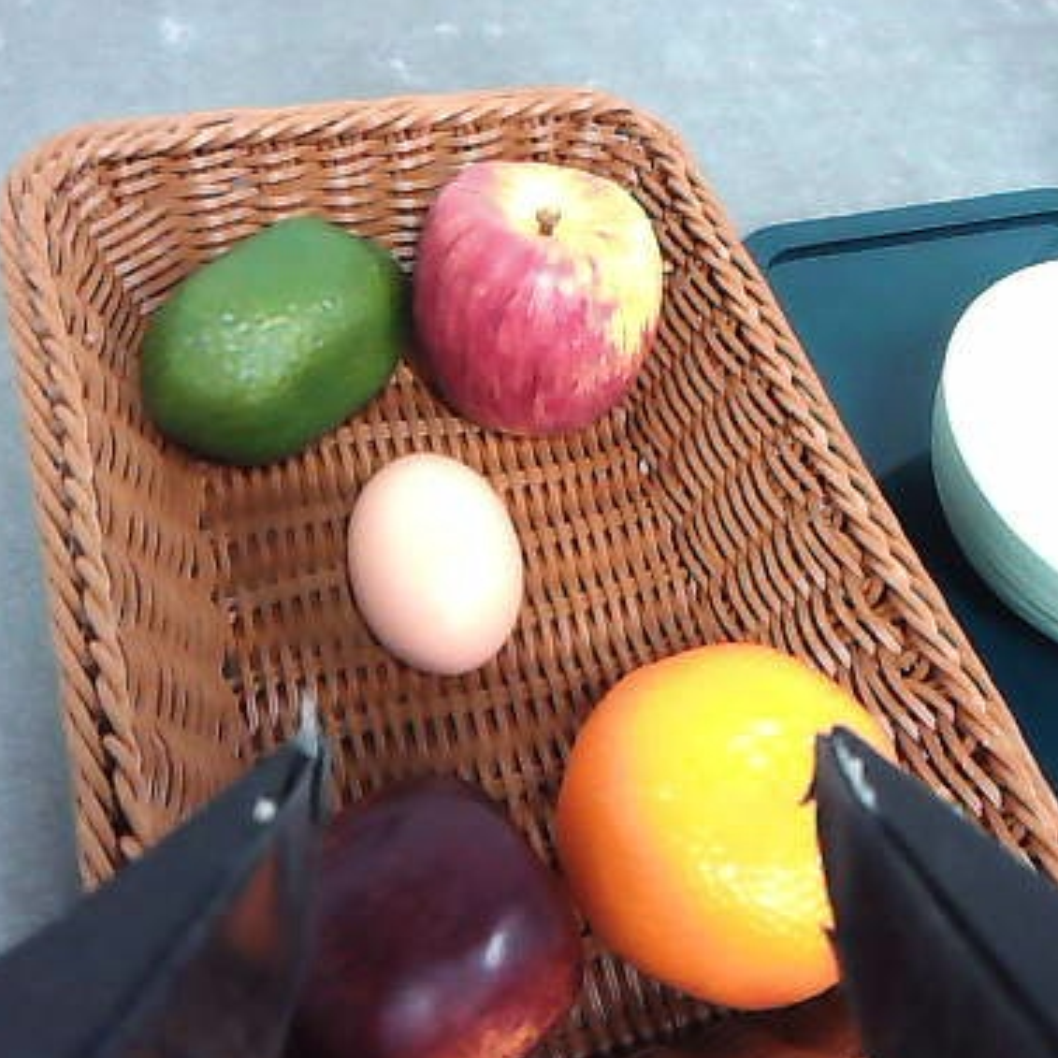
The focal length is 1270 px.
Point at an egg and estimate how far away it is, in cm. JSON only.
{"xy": [430, 537], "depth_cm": 31.4}
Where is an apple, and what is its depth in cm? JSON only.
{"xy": [537, 256], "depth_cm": 33.4}
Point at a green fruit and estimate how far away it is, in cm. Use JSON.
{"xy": [276, 340], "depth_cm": 32.9}
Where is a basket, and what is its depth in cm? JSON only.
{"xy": [719, 509], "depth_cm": 36.0}
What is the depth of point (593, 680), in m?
0.343
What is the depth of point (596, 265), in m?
0.338
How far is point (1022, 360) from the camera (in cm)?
41.2
